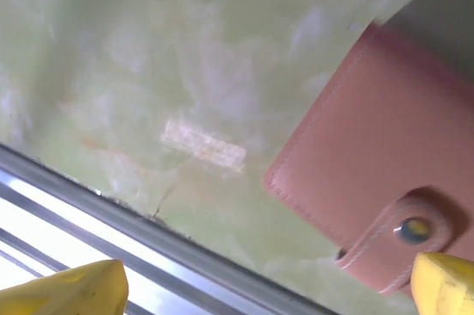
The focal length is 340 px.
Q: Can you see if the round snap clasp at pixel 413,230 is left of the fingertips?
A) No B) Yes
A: A)
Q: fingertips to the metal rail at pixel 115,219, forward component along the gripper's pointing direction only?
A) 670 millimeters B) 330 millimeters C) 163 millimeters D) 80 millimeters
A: D)
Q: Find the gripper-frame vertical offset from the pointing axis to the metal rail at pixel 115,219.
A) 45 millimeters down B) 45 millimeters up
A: A)
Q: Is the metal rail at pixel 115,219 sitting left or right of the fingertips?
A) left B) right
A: A)
